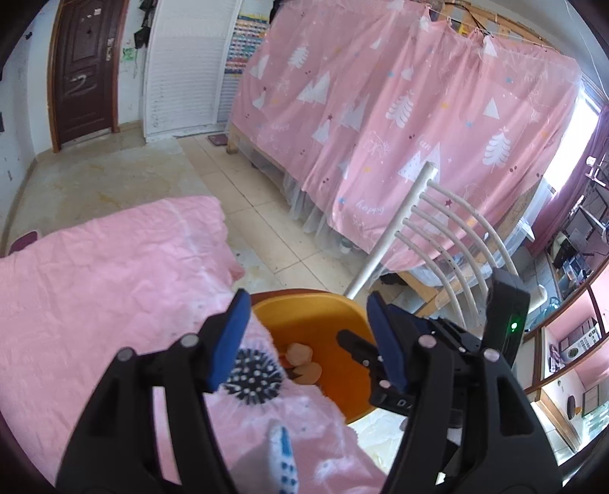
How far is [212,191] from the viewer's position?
1.491m

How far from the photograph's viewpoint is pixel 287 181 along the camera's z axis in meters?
1.434

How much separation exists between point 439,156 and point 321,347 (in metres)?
0.944

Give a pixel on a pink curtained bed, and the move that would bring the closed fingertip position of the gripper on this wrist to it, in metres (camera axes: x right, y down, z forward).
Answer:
[400, 113], offset (0.449, -0.647, 0.824)

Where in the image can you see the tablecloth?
(95, 304)

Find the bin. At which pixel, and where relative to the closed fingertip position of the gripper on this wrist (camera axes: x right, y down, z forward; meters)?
(324, 315), offset (0.029, 0.099, 0.269)

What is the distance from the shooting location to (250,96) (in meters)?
1.464

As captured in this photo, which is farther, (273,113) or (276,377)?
(273,113)

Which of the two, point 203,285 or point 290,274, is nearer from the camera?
point 203,285

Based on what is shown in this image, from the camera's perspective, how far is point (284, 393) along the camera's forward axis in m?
0.154

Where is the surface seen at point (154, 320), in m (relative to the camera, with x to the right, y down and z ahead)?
(-0.129, 0.068, 0.158)

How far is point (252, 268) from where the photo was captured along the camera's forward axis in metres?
1.167

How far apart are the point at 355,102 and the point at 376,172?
397mm

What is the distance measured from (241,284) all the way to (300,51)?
4.754 feet

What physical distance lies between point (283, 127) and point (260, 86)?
41.7 cm

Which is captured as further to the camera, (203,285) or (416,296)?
(416,296)

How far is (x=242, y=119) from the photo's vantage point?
1586 mm

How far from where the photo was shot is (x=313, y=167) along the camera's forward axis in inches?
49.69

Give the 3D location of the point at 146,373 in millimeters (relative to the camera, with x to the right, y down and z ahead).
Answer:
(-58, 48, 60)

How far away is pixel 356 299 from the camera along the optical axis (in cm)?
119.2
